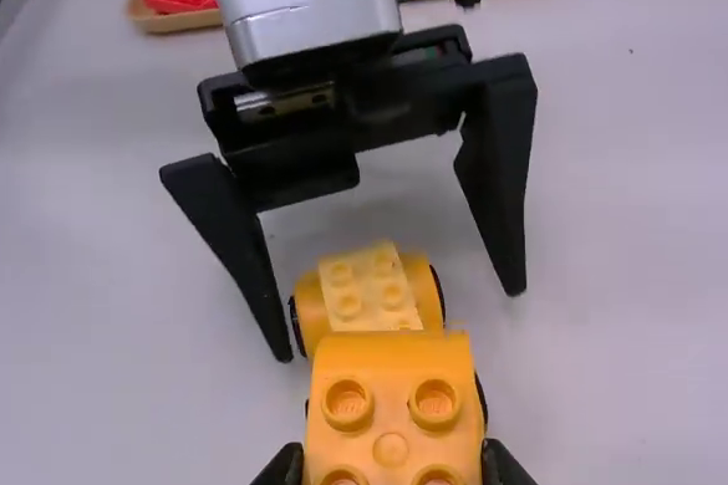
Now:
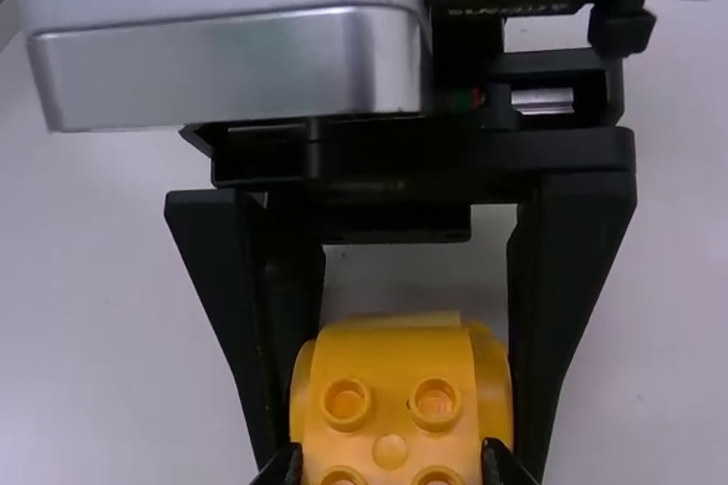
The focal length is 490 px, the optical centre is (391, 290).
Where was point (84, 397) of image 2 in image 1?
[93, 367]
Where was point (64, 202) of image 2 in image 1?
[41, 240]
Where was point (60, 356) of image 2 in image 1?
[66, 344]
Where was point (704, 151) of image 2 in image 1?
hidden
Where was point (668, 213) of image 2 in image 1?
hidden
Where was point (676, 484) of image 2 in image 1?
[506, 340]
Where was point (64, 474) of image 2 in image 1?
[90, 417]
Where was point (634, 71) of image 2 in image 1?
hidden
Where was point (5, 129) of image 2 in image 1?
out of view
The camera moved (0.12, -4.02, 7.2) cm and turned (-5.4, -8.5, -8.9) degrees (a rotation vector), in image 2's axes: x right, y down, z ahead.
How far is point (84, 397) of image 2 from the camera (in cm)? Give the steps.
In image 1: (93, 367)
Lens distortion: small
With the camera's turn undone = (93, 367) rotated by (5.4, 8.5, 8.9) degrees = (182, 279)
Parallax in y = 279 - 397 = -118 px
Pixels from centre = 279 - 290 = -11 px
Depth = (focal length · move down - pixels from centre · move ahead) / parallax = (490 · (-4.02) - (-11) · 7.2) / (-118) = (-1969.8 - (-79.2)) / (-118) = -1890.6 / (-118) = 16.0 cm
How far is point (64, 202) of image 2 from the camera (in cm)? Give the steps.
In image 1: (41, 240)
Lens distortion: small
With the camera's turn undone = (41, 240) rotated by (5.4, 8.5, 8.9) degrees = (150, 154)
Parallax in x = 150 - 64 = 86 px
Pixels from centre = 150 - 391 = -241 px
Depth = (focal length · move right - pixels from centre · move ahead) / parallax = (490 · 0.12 - (-241) · 7.2) / 86 = (58.8 - (-1735.2)) / 86 = 1794 / 86 = 20.9 cm
